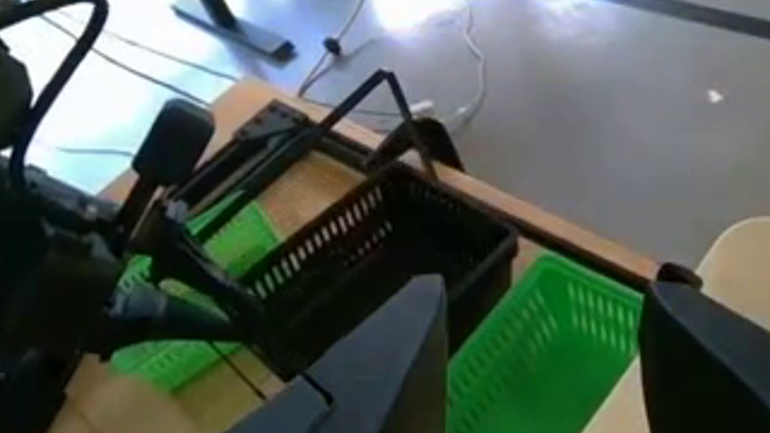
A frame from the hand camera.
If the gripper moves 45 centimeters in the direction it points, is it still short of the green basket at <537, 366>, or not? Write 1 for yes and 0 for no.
0
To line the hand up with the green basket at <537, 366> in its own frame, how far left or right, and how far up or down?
2.7 centimeters to the right, 22.7 centimeters down
